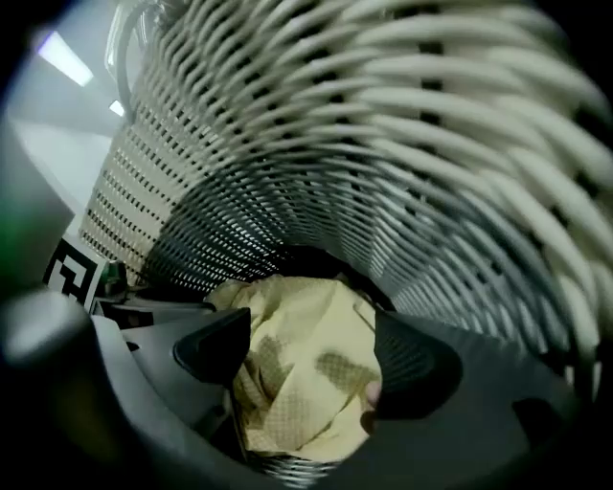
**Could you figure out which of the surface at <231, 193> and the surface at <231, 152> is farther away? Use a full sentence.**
Depth comparison of the surface at <231, 193> and the surface at <231, 152>: the farther is the surface at <231, 193>.

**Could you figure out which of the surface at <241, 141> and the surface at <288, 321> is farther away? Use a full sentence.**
Depth comparison of the surface at <241, 141> and the surface at <288, 321>: the farther is the surface at <288, 321>.

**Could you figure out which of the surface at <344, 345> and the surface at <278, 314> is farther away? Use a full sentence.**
Depth comparison of the surface at <344, 345> and the surface at <278, 314>: the farther is the surface at <278, 314>.

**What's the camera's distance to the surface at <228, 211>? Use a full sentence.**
From the viewpoint of this photo, the surface at <228, 211> is 176 millimetres away.

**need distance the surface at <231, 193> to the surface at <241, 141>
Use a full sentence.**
The surface at <231, 193> and the surface at <241, 141> are 82 millimetres apart.

